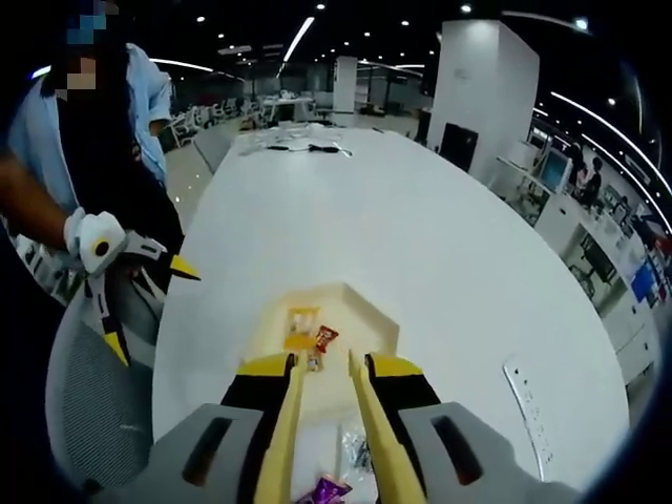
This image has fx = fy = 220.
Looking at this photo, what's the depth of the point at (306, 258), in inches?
Around 17.4 inches.

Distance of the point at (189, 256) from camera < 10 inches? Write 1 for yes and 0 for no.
0

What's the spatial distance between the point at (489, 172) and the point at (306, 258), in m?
Around 2.669 metres.

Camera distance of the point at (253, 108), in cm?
Around 482.6 centimetres.

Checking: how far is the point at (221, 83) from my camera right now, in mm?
Around 4050 millimetres.

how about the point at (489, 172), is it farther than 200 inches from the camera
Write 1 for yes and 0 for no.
0

